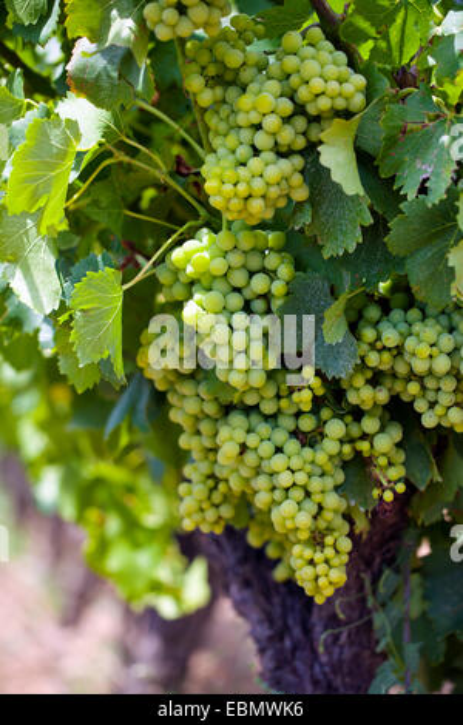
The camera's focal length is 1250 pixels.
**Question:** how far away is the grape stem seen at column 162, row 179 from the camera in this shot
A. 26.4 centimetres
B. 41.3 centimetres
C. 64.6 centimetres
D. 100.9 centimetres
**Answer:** D. 100.9 centimetres

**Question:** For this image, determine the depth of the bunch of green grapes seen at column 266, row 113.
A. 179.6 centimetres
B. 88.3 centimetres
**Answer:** B. 88.3 centimetres

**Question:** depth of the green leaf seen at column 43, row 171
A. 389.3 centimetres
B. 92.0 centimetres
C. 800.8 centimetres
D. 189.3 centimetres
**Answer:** B. 92.0 centimetres

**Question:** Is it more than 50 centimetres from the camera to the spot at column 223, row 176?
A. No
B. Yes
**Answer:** B. Yes

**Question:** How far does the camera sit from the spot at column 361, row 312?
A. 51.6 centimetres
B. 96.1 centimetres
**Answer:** B. 96.1 centimetres

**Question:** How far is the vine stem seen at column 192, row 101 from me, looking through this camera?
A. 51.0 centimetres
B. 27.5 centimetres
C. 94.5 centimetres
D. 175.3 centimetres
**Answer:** C. 94.5 centimetres

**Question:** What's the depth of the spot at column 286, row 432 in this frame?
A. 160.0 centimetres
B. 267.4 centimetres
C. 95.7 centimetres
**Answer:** C. 95.7 centimetres

